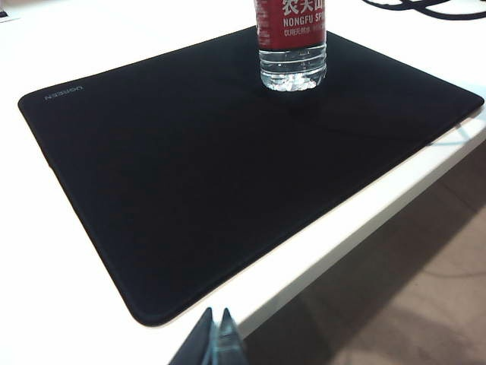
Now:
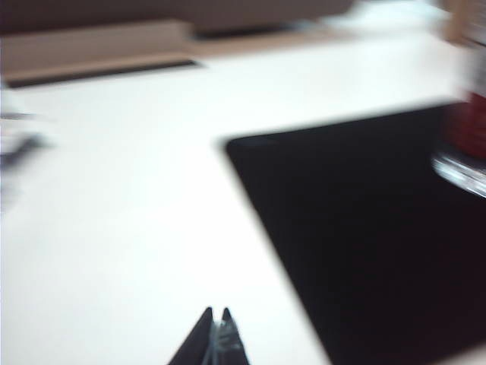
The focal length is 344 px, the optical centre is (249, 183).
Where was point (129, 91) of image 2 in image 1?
out of view
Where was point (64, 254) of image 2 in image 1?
out of view
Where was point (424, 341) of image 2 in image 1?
[241, 255]
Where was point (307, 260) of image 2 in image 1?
[127, 208]
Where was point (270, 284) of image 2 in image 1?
[84, 245]
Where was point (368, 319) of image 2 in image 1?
[188, 250]
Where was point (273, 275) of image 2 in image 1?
[88, 234]
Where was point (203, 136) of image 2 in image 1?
[4, 98]
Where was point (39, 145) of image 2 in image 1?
out of view
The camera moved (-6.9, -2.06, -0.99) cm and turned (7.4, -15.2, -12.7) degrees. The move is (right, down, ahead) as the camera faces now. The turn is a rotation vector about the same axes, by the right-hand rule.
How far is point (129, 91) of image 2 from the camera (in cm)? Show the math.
Match in image 1: out of view, so can't triangulate
Depth by eye ~ 51.9 cm
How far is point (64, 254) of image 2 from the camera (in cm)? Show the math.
Match in image 1: out of view, so can't triangulate
Depth by eye ~ 27.1 cm
